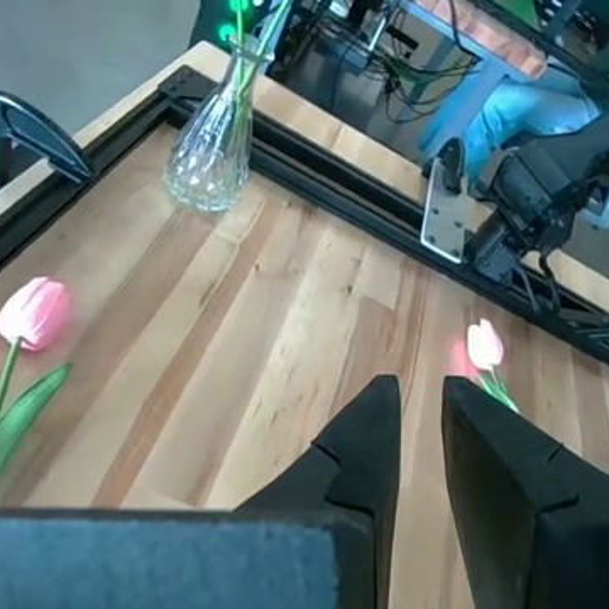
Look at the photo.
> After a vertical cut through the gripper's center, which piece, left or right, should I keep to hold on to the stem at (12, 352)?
left
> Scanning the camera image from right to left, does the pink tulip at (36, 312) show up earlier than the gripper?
no
